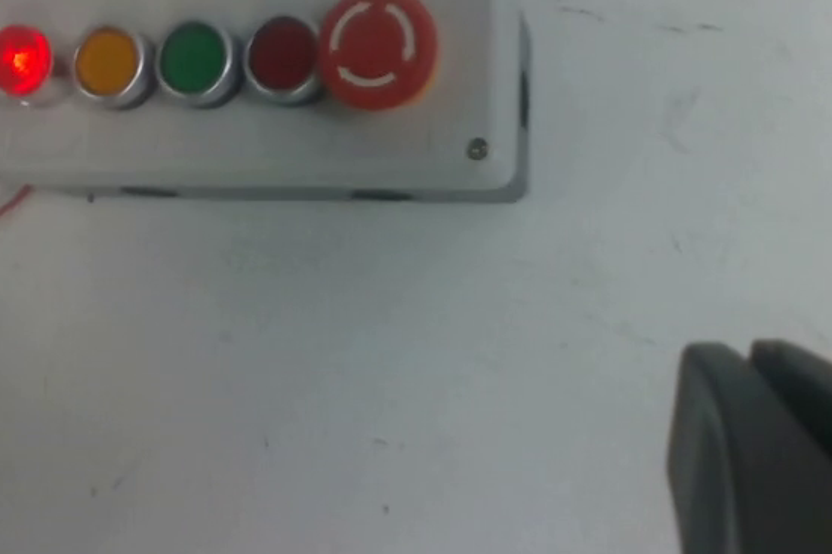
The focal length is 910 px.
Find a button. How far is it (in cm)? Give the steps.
Location: (379, 40)
Opposite edges: (320, 47), (437, 47)
Apparent span = 437 − 320 = 117 px
True span ≈ 3.7 cm
Distance from the camera = focal length × true span / apparent span = 910 × 3.7 / 117 = 28.8 cm
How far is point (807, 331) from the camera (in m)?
0.311
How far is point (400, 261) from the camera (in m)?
0.357
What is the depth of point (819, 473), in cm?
6.6
